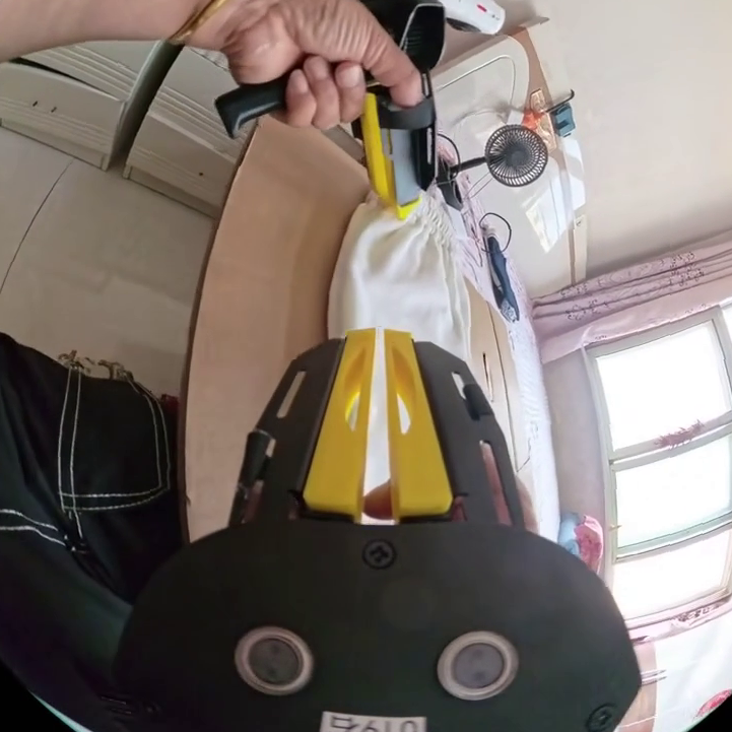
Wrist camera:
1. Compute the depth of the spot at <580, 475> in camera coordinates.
255.8 centimetres.
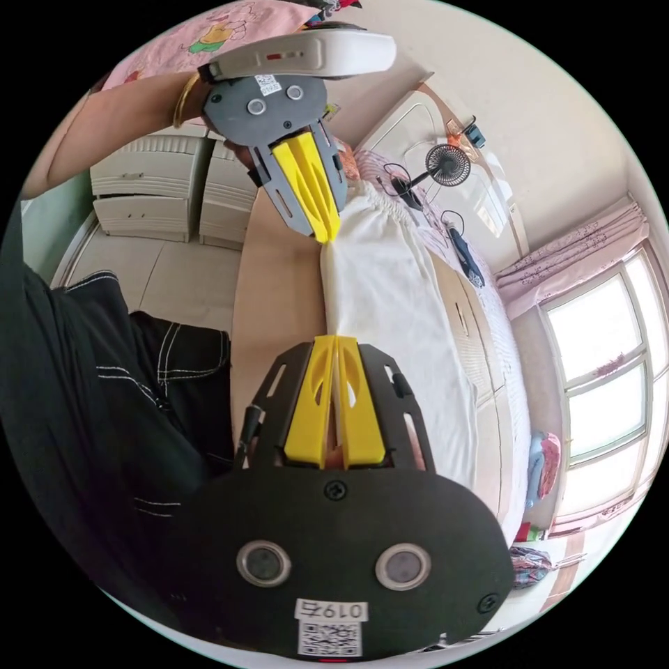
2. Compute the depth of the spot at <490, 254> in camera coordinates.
199.4 centimetres.
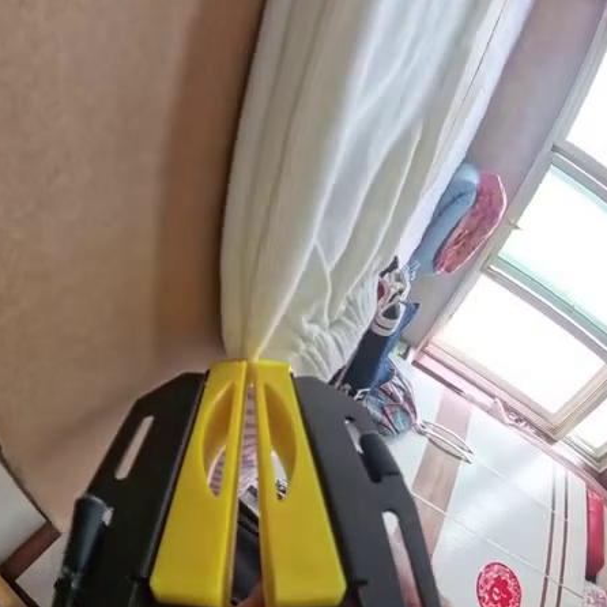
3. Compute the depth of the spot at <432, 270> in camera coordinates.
299.2 centimetres.
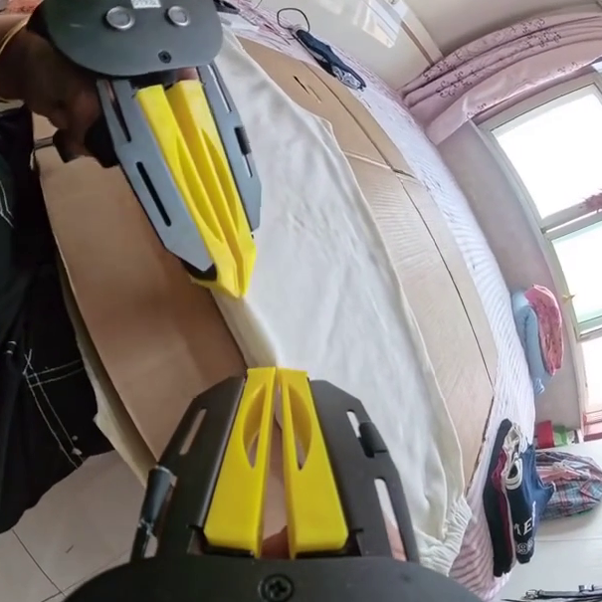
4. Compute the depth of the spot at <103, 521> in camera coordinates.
64.2 centimetres.
